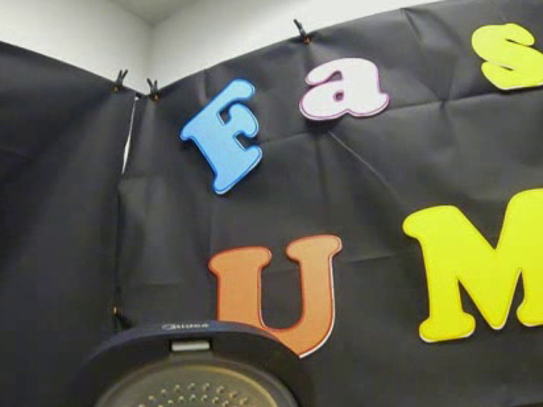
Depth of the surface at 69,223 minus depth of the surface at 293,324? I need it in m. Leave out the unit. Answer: 0.151
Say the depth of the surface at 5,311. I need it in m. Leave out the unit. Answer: 0.753
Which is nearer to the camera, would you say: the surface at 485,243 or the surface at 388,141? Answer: surface at 485,243
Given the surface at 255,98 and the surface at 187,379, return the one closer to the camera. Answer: surface at 187,379
